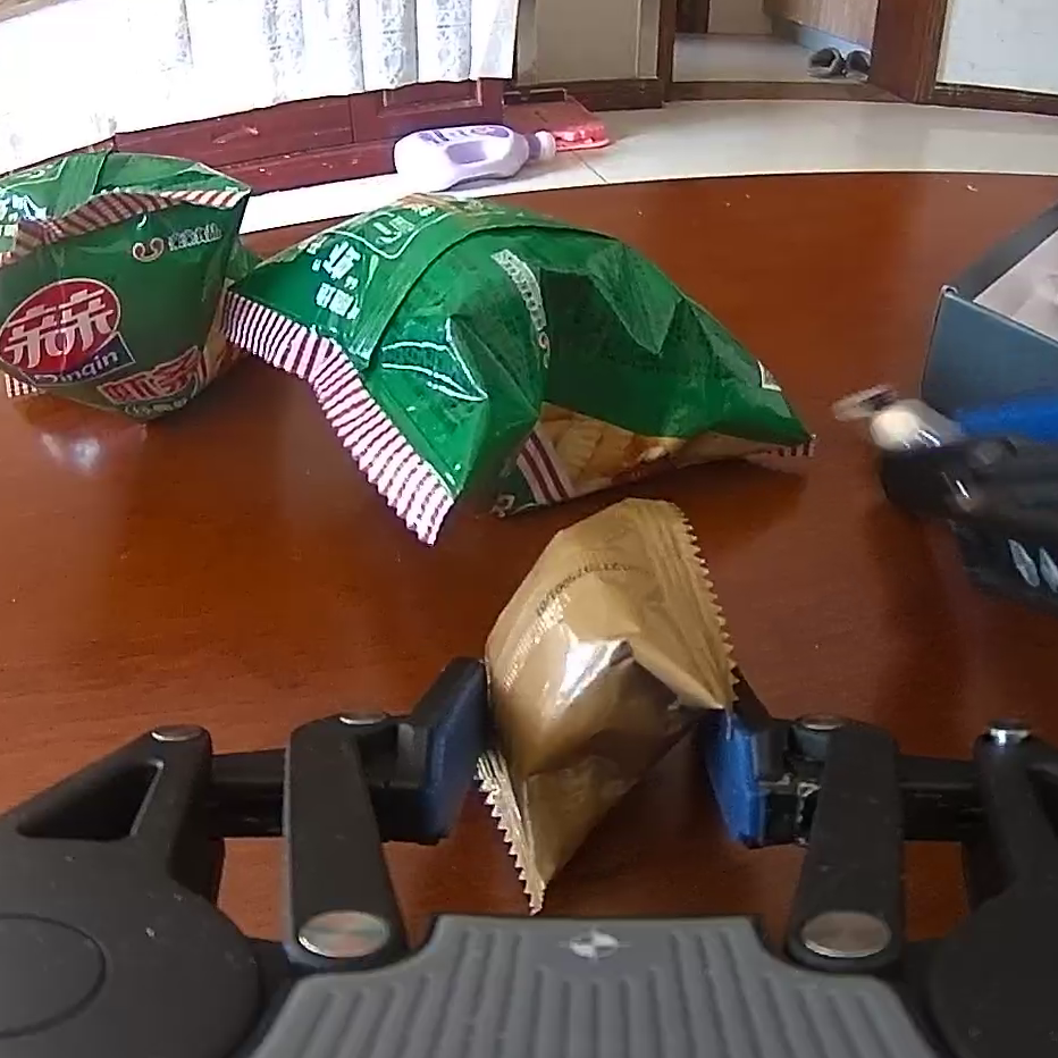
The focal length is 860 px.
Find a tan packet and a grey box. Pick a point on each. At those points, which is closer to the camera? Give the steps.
Tan packet: pixel (609, 655), depth ≈ 11.7 cm
Grey box: pixel (987, 358), depth ≈ 23.0 cm
Compare the depths: 11.7 < 23.0
Answer: tan packet
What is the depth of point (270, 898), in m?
0.131
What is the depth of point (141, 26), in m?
1.298
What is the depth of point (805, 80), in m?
2.596
